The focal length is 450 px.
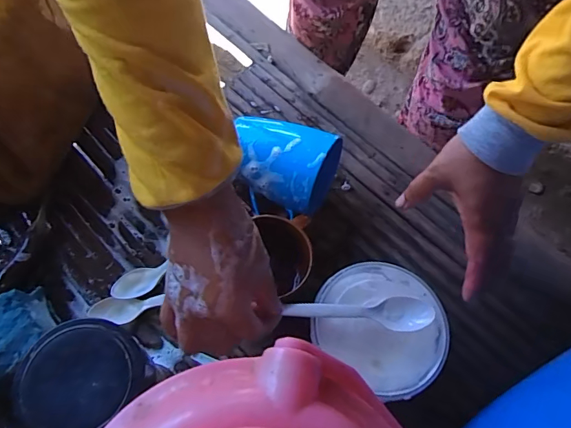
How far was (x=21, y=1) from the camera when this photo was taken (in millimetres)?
384

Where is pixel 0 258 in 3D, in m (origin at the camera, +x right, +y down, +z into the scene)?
(-0.302, 0.047, 0.460)

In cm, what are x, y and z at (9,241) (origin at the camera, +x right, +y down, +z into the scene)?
(-29.6, 2.9, 46.7)

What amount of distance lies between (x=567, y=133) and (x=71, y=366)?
0.364 meters

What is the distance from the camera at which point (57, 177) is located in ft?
1.606

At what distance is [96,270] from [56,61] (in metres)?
0.215

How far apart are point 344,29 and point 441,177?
385 millimetres

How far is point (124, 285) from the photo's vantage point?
44.7 cm

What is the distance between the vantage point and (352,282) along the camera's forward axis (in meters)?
0.411

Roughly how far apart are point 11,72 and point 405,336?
16.50 inches

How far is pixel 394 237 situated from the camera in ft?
1.624

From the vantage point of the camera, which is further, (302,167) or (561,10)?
(302,167)

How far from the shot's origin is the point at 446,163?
0.389 meters

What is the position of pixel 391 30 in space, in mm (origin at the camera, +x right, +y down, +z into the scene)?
(231, -400, 999)

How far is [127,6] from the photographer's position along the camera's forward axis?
244 millimetres

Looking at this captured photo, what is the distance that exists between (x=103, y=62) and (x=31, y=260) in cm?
27.1

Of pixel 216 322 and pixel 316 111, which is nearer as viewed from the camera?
pixel 216 322

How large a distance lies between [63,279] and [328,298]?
0.273 metres

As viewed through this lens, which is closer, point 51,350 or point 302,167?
point 51,350

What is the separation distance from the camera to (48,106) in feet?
1.462

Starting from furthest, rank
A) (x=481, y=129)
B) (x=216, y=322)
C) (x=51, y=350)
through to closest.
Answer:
(x=481, y=129) → (x=216, y=322) → (x=51, y=350)

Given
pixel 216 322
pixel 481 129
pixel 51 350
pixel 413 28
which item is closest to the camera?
pixel 51 350

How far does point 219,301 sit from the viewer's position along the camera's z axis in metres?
0.302
